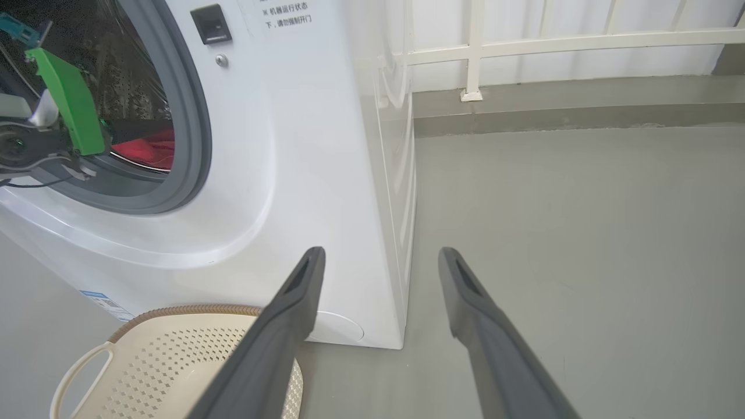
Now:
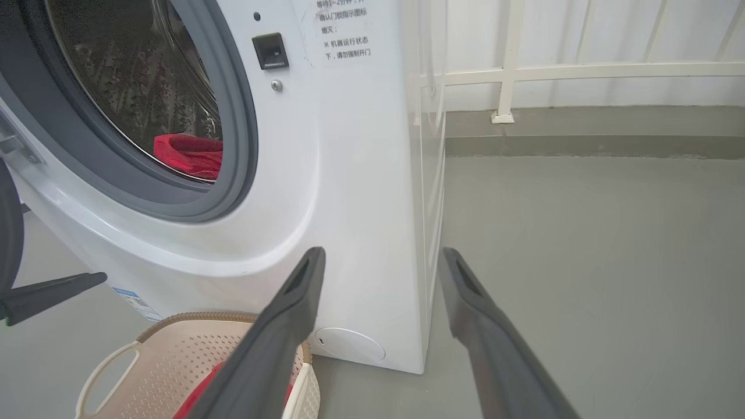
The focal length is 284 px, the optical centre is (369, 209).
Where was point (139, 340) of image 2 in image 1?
[111, 340]
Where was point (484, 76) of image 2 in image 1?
[450, 54]
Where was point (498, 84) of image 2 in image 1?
[465, 61]
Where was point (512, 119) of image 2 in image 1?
[481, 96]
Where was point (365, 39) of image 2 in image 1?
[305, 5]
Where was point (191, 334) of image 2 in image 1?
[165, 330]
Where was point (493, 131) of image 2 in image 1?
[462, 109]
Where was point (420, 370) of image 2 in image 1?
[399, 345]
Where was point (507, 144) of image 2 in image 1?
[477, 121]
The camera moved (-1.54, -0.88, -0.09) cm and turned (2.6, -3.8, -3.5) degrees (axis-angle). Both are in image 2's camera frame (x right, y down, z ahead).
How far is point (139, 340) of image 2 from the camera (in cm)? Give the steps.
Same point in image 1: (111, 340)
Lens distortion: too large to triangulate
Depth by eye ≈ 39.2 cm
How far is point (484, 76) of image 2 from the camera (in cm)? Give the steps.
Same point in image 1: (450, 54)
Lens distortion: small
With the camera's turn undone = (450, 54) rotated by (-2.6, 3.8, 3.5) degrees = (478, 73)
Disparity in x = 478 − 484 = -6 px, too small to triangulate
Depth by eye ≈ 80.8 cm
